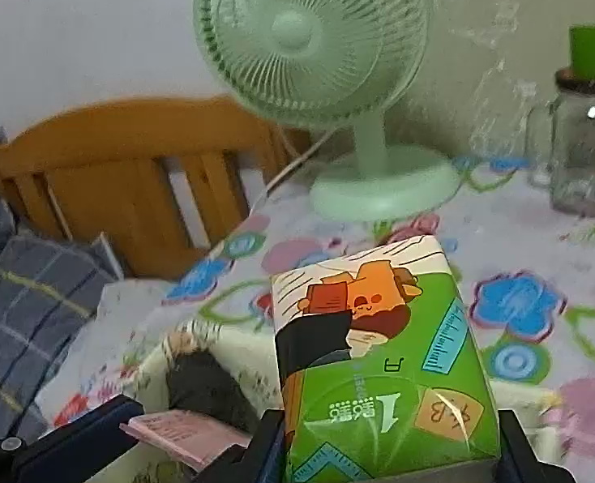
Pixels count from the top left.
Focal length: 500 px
Depth-wise, how much farther is pixel (105, 147) than pixel (322, 23)? A rough figure will do. Spell it out.

fifty-one centimetres

Depth-wise, how much farther is pixel (44, 378) than pixel (582, 97)? A rough figure will do. Spell it out.

thirty-eight centimetres

Depth-wise, how much farther is pixel (11, 154) than pixel (417, 370)? A rough figure will do. Spell it out.

ninety-seven centimetres

Distance, pixel (582, 97) to pixel (105, 147)? A rough figure will do. Spell it out.

eighty centimetres

Find the distance between pixel (274, 8) and the camera. A rough figure will do. Spell it out.

thirty-nine centimetres

Using depth, how far is pixel (417, 370) from pixel (274, 8)? A rough figure will do. Spell it out.

thirty-six centimetres

